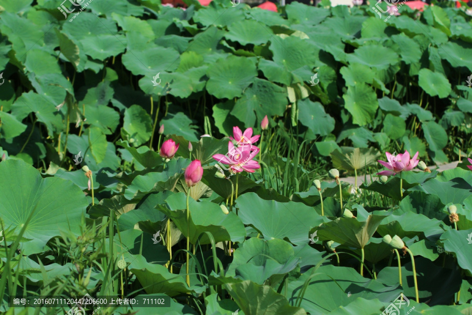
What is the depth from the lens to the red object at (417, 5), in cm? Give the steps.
Edges: (404, 4), (427, 4)
Physical size parallel to the image plane ≈ 26.8 cm
Apparent size = 427 - 404 = 23 px
Focal length ≈ 1950 px
Depth = focal length * physical size / apparent size = 1950 * 26.8 / 23 = 2272.2 cm
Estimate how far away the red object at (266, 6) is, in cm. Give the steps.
Edges: (257, 6), (277, 10)
Physical size parallel to the image plane ≈ 21.6 cm
Apparent size = sqrt((277 - 257)^2 + (10 - 6)^2) = 20 px
Depth = focal length * physical size / apparent size = 1950 * 21.6 / 20 = 2106.0 cm
